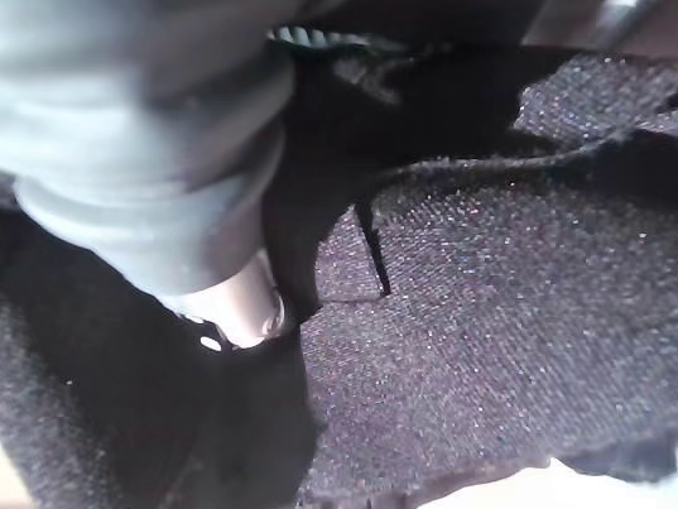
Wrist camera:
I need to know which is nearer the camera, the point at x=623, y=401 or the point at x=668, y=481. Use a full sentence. Weighing the point at x=623, y=401 against the point at x=668, y=481 for camera distance, the nearer is the point at x=623, y=401.
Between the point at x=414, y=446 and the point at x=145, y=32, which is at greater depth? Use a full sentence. From the camera's viewpoint, the farther of the point at x=414, y=446 and the point at x=145, y=32 is the point at x=414, y=446.
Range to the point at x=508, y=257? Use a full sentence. The distance from the camera to the point at x=508, y=257 is 3in.
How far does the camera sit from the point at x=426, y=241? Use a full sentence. The range from the camera to the point at x=426, y=241 is 3in.
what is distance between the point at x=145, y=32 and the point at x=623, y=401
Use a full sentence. In the real scene, the point at x=145, y=32 and the point at x=623, y=401 are separated by 3in, point to point.
